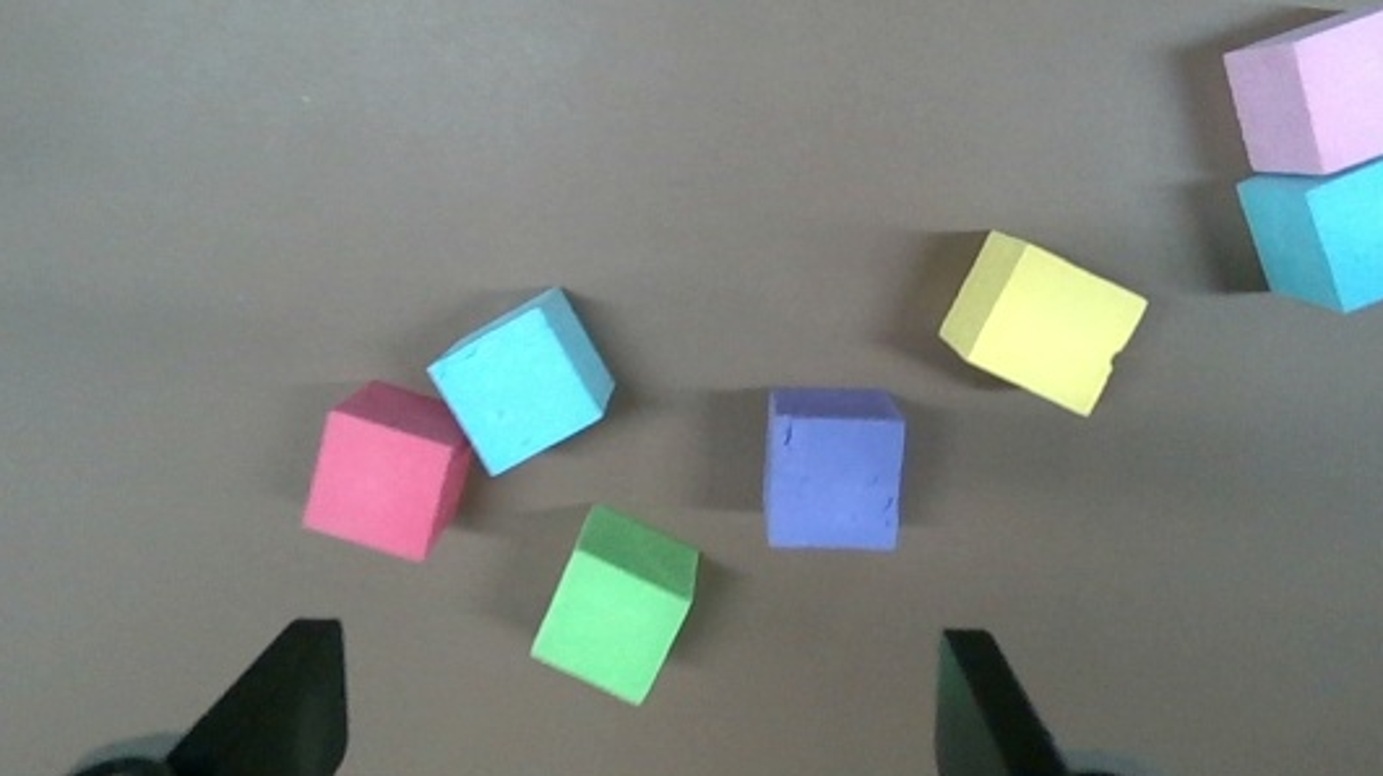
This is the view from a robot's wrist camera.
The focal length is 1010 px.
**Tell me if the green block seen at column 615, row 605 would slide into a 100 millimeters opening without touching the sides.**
yep

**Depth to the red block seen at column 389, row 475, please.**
46.7 centimeters

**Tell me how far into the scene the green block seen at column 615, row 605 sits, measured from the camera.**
47.5 centimeters

